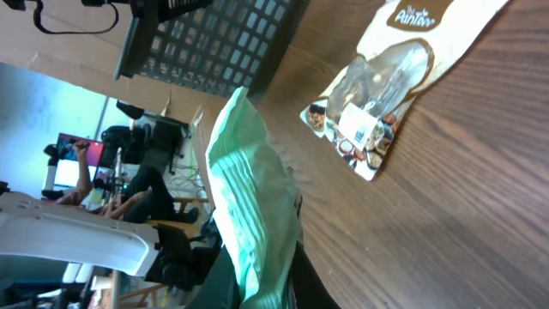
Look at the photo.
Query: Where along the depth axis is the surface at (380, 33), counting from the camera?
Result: ~34.8 cm
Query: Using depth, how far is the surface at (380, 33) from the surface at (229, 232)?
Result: ~35.5 cm
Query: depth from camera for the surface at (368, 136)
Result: ~31.2 cm
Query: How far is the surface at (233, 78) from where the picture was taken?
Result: ~56.1 cm
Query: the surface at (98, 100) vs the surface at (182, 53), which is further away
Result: the surface at (98, 100)
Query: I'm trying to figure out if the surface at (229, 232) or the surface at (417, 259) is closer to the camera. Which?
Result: the surface at (229, 232)
